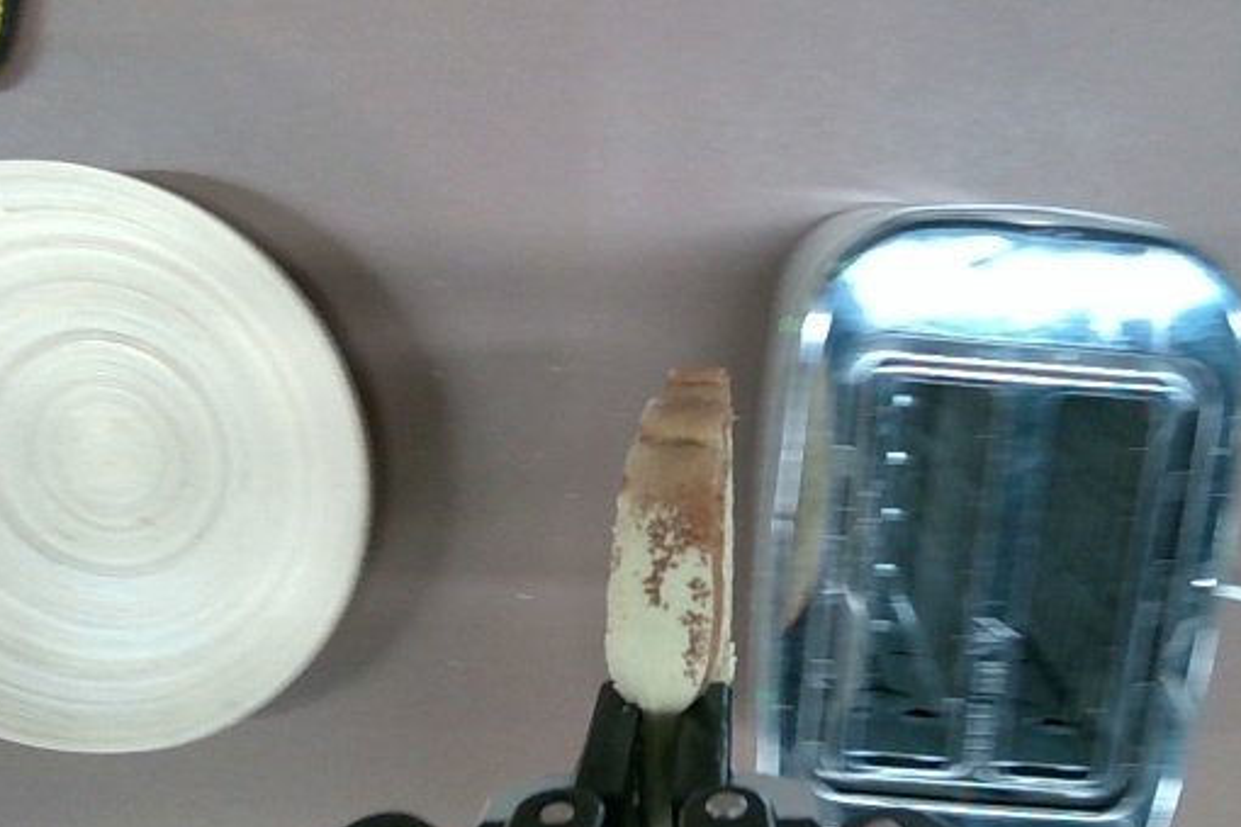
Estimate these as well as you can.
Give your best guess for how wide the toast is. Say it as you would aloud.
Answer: Two centimetres.
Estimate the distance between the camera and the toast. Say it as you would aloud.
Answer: Fifteen centimetres.
